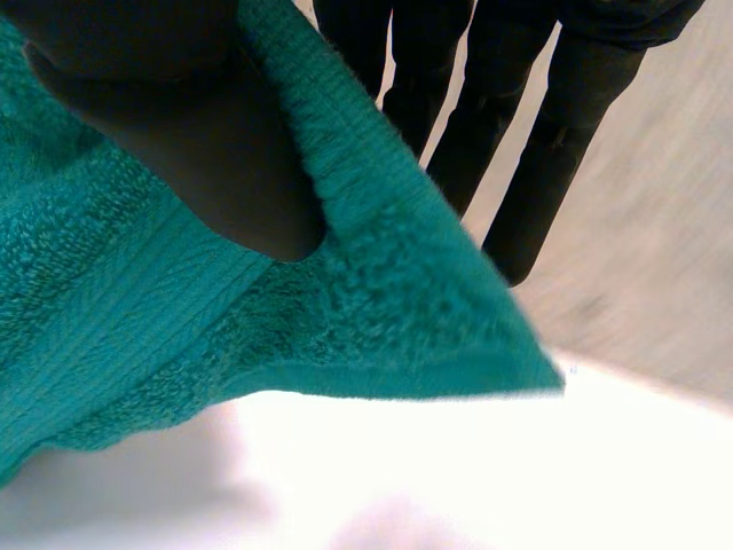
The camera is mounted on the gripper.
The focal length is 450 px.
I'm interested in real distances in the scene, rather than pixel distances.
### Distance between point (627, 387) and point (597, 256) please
15.2 centimetres.

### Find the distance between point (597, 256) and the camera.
51.9 centimetres.

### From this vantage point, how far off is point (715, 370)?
48.3 centimetres.

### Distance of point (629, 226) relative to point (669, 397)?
19.6 centimetres.

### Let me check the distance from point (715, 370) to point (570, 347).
14.4 centimetres.

